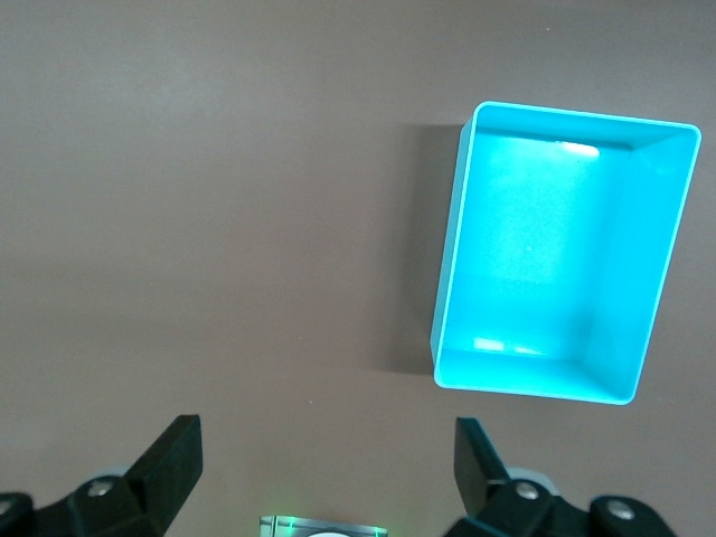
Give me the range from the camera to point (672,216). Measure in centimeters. 45.4
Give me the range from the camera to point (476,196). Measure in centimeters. 55.9
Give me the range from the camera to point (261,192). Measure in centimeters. 56.2
